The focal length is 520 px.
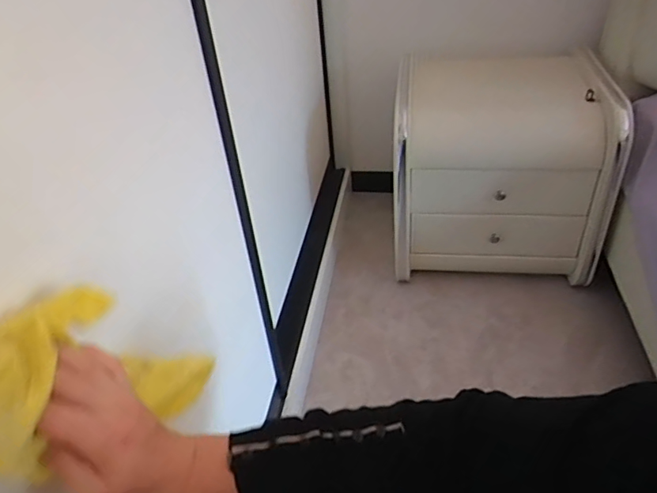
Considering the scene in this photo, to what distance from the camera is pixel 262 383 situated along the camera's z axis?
0.907 meters

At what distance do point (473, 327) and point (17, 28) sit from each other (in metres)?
1.082

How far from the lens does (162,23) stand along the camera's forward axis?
1.830 feet

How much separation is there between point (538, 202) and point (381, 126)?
1.891ft

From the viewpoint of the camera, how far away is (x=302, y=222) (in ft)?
4.277

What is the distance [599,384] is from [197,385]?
977mm

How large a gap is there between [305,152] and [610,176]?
2.318 feet

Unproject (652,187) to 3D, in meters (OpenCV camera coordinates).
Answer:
(0.687, -0.125, 1.091)

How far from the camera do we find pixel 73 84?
613 millimetres

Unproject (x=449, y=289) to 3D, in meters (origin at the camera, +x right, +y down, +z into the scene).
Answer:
(0.317, 0.113, 1.355)

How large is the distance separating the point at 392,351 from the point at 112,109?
823 millimetres

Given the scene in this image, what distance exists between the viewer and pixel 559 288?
52.85 inches

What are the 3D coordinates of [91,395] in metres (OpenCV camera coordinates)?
(-0.151, 0.095, 0.332)

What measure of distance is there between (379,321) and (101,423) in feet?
3.255

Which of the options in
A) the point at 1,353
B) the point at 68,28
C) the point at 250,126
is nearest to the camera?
the point at 1,353

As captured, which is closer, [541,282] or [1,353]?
[1,353]

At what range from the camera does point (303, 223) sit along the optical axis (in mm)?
1298

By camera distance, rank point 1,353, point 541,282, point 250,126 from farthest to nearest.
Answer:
point 541,282 → point 250,126 → point 1,353

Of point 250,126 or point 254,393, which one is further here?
point 250,126

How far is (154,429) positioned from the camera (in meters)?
0.354

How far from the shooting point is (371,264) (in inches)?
62.40

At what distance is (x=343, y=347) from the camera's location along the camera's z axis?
1216 millimetres
